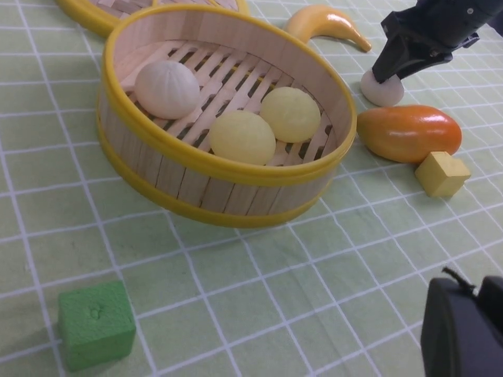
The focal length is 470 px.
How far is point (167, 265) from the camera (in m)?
0.338
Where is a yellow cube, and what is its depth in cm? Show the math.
Pixel: (441, 172)
Endpoints: (424, 159), (458, 190)
Apparent size = sqrt((458 - 424)^2 + (190 - 159)^2) = 46 px
Physical size ≈ 5.0 cm
Depth = focal length * physical size / apparent size = 470 * 5.0 / 46 = 51.1 cm
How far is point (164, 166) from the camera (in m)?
0.343
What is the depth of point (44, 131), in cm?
37.7
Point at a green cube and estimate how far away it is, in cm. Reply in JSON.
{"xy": [97, 323], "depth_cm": 26.0}
